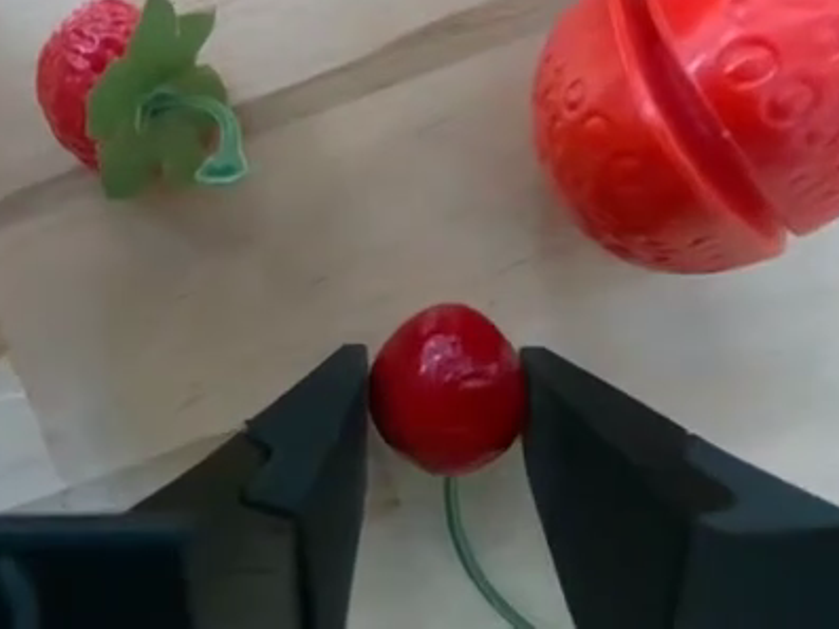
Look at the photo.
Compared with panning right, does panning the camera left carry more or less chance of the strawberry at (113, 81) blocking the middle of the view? more
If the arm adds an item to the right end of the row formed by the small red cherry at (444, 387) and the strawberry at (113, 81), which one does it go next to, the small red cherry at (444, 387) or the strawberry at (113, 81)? the small red cherry
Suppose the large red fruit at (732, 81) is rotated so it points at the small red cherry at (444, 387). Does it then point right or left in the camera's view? left
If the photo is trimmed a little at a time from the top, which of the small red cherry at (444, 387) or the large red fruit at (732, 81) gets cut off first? the large red fruit
